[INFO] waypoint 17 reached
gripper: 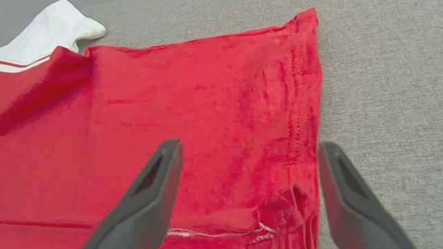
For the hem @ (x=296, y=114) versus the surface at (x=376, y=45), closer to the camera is the hem @ (x=296, y=114).
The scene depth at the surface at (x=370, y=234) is 7.2cm.
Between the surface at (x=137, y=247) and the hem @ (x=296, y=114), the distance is 13.5cm.
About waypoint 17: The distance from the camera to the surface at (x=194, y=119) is 22.6cm.
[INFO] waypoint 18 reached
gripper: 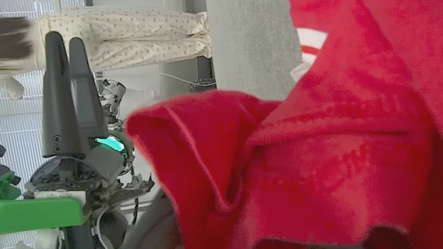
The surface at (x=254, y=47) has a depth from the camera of 25.2cm.
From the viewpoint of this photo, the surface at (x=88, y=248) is 26.3cm away.
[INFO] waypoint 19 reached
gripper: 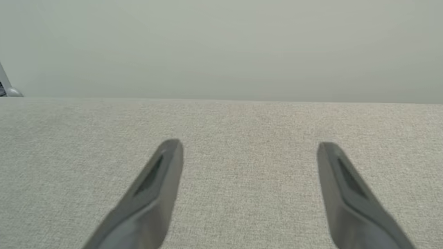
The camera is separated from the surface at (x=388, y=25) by 59.2cm.
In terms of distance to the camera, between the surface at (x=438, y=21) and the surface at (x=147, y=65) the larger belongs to the surface at (x=147, y=65).
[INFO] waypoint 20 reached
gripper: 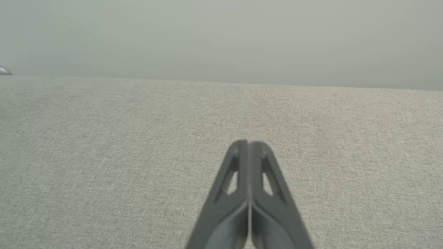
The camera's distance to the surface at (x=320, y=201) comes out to 29.2cm.
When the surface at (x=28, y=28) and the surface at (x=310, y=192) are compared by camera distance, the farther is the surface at (x=28, y=28).
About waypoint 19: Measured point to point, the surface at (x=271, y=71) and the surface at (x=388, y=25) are 23.3cm apart.
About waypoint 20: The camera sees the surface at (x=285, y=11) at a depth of 61.9cm.
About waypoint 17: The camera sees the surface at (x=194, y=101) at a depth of 23.7cm.
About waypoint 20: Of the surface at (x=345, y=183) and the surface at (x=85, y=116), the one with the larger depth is the surface at (x=85, y=116).
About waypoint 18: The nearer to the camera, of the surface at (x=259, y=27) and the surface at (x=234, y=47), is the surface at (x=259, y=27).
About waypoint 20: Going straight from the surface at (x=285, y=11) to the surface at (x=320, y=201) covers 42.9cm.
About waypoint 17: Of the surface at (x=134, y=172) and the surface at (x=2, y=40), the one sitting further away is the surface at (x=2, y=40).
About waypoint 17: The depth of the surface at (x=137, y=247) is 7.4cm.
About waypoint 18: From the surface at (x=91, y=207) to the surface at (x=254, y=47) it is 17.0cm.
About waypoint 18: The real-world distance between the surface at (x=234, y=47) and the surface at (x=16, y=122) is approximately 244.8cm.
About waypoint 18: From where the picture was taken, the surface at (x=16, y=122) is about 233.1cm away.
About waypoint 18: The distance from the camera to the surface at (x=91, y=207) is 25.8cm.
